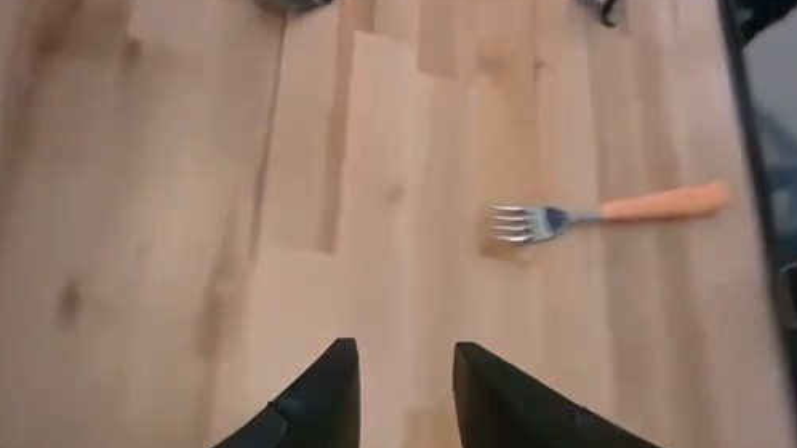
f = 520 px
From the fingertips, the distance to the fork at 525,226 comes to 24.1 cm.
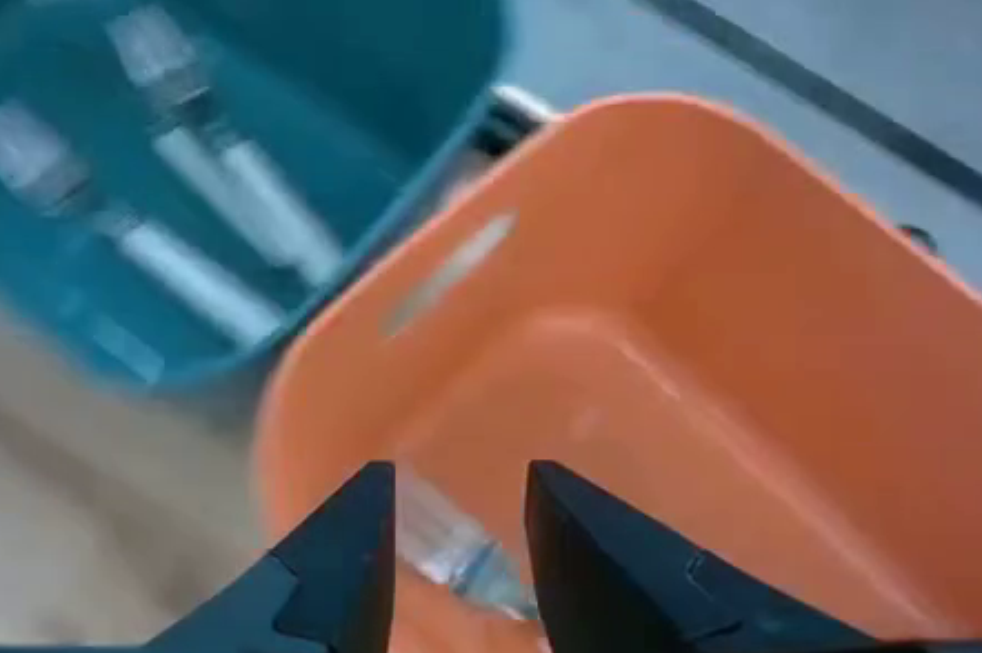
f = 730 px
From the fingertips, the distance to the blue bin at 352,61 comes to 26.2 cm.
